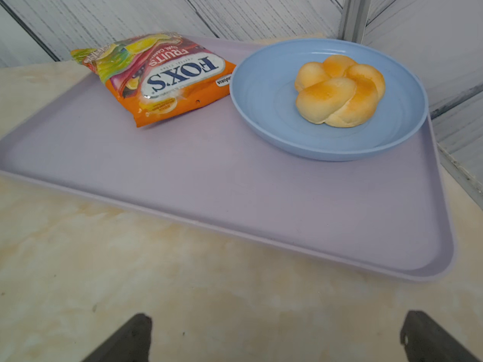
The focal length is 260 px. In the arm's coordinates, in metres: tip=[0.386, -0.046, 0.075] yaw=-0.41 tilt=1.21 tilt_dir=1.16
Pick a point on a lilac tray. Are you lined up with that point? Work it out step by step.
Lilac tray: pixel (231, 196)
Going straight down, the gripper lands at: (276, 353)
Offset right in the picture ≈ -0.036 m
Offset up in the picture ≈ 0.092 m
Picture right, in the arm's axes = (cos(yaw), sin(yaw)) = (cos(-0.41), sin(-0.41)) = (0.917, -0.399)
Picture up, in the arm's axes = (-sin(yaw), cos(yaw)) = (0.399, 0.917)
Move = offset right * picture right + offset up * picture up = -0.036 * (0.917, -0.399) + 0.092 * (0.399, 0.917) = (0.004, 0.099) m
Goal = tip + move = (0.386, -0.046) + (0.004, 0.099) = (0.390, 0.053) m
Distance to move = sqrt(0.004^2 + 0.099^2) = 0.099 m
Lined up (within 0.02 m)? 0.099 >= 0.02, so no
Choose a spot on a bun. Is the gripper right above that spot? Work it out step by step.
Bun: pixel (341, 88)
Going straight down, the gripper lands at: (276, 353)
Offset right in the picture ≈ 0.053 m
Offset up in the picture ≈ 0.176 m
Picture right, in the arm's axes = (cos(yaw), sin(yaw)) = (cos(-0.41), sin(-0.41)) = (0.917, -0.399)
Picture up, in the arm's axes = (-sin(yaw), cos(yaw)) = (0.399, 0.917)
Move = offset right * picture right + offset up * picture up = 0.053 * (0.917, -0.399) + 0.176 * (0.399, 0.917) = (0.119, 0.140) m
Goal = tip + move = (0.386, -0.046) + (0.119, 0.140) = (0.505, 0.094) m
Distance to move = sqrt(0.119^2 + 0.140^2) = 0.184 m
Lined up (within 0.02 m)? 0.184 >= 0.02, so no
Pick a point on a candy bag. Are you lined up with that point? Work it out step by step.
Candy bag: pixel (163, 80)
Going straight down, the gripper lands at: (276, 353)
Offset right in the picture ≈ -0.109 m
Offset up in the picture ≈ 0.193 m
Picture right, in the arm's axes = (cos(yaw), sin(yaw)) = (cos(-0.41), sin(-0.41)) = (0.917, -0.399)
Picture up, in the arm's axes = (-sin(yaw), cos(yaw)) = (0.399, 0.917)
Move = offset right * picture right + offset up * picture up = -0.109 * (0.917, -0.399) + 0.193 * (0.399, 0.917) = (-0.023, 0.220) m
Goal = tip + move = (0.386, -0.046) + (-0.023, 0.220) = (0.363, 0.174) m
Distance to move = sqrt((-0.023)^2 + 0.220^2) = 0.221 m
Lined up (within 0.02 m)? 0.221 >= 0.02, so no
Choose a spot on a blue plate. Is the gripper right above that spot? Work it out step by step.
Blue plate: pixel (263, 104)
Going straight down, the gripper lands at: (276, 353)
Offset right in the picture ≈ -0.016 m
Offset up in the picture ≈ 0.189 m
Picture right, in the arm's axes = (cos(yaw), sin(yaw)) = (cos(-0.41), sin(-0.41)) = (0.917, -0.399)
Picture up, in the arm's axes = (-sin(yaw), cos(yaw)) = (0.399, 0.917)
Move = offset right * picture right + offset up * picture up = -0.016 * (0.917, -0.399) + 0.189 * (0.399, 0.917) = (0.061, 0.180) m
Goal = tip + move = (0.386, -0.046) + (0.061, 0.180) = (0.447, 0.134) m
Distance to move = sqrt(0.061^2 + 0.180^2) = 0.190 m
Lined up (within 0.02 m)? 0.190 >= 0.02, so no
